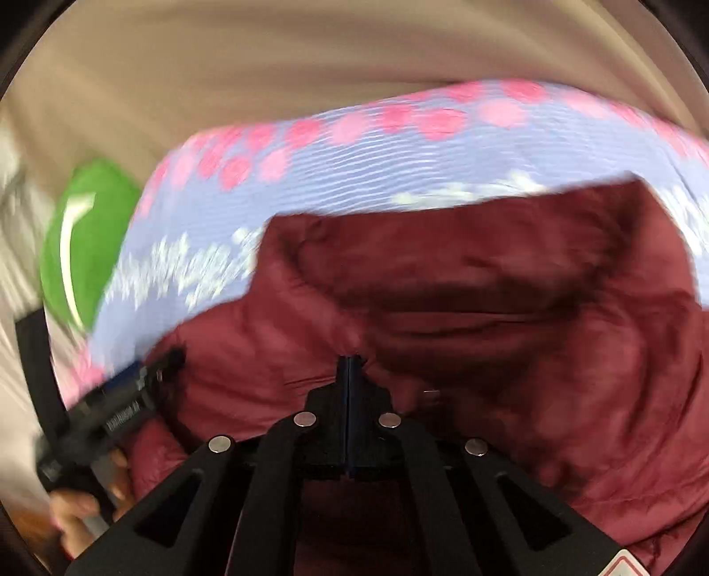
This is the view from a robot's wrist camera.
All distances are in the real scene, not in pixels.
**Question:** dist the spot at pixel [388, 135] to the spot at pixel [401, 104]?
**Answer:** 3.9cm.

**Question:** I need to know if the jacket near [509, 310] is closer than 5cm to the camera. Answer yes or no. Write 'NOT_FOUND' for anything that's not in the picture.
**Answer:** No.

